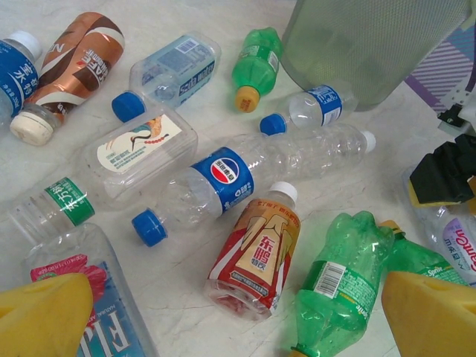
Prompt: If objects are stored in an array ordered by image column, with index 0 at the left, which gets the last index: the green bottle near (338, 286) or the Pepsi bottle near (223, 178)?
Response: The green bottle.

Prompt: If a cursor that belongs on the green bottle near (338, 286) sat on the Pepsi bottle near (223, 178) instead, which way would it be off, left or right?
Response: Left.

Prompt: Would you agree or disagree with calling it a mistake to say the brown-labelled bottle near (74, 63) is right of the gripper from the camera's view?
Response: Agree.

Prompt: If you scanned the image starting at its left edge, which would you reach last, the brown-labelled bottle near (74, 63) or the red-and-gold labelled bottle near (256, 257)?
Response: The red-and-gold labelled bottle.

